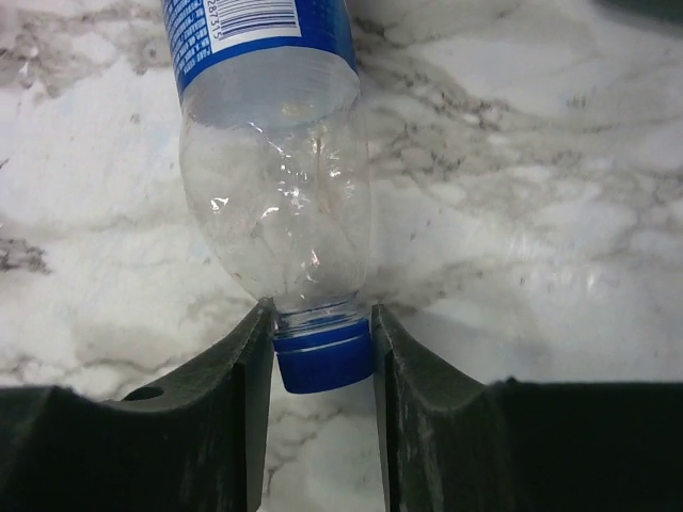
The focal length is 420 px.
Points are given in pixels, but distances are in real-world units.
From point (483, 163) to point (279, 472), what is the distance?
147 mm

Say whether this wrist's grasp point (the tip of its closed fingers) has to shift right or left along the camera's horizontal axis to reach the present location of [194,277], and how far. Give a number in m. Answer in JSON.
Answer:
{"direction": "left", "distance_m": 0.058}

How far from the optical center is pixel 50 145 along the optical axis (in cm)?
19.2

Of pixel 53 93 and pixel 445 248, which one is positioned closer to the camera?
pixel 445 248

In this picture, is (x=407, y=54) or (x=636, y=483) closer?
(x=636, y=483)

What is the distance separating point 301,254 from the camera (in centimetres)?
12.1

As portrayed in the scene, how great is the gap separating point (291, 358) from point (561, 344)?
0.097 meters

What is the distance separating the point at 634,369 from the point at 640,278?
32mm

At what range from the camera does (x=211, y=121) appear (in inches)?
4.66

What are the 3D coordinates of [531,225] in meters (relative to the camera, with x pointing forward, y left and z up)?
(0.152, -0.068, 0.012)

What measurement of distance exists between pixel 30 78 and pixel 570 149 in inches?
9.36

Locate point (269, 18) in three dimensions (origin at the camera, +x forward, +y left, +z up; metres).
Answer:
(0.114, 0.021, 0.066)

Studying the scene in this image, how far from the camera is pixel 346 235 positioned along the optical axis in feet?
0.408

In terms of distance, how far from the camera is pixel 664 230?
14.3cm

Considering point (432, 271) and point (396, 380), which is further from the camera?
point (432, 271)

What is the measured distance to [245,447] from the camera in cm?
9.0

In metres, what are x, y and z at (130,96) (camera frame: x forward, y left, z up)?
(0.184, 0.095, 0.072)

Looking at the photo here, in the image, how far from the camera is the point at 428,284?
15.9 cm

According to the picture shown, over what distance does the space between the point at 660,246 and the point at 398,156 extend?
0.097 m

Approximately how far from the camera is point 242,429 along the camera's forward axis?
0.286ft

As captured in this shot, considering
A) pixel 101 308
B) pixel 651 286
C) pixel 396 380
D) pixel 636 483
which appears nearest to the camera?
pixel 636 483

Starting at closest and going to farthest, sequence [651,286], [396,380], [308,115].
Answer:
[396,380] < [308,115] < [651,286]

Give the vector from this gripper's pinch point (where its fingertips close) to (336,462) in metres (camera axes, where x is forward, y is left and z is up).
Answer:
(0.017, -0.003, -0.062)

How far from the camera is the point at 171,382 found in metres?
0.082

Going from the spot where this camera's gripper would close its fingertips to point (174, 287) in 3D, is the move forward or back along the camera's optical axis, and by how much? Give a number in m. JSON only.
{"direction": "forward", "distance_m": 0.031}

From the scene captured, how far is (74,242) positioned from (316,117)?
5.52 inches

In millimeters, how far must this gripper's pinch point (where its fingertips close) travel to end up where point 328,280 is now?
28
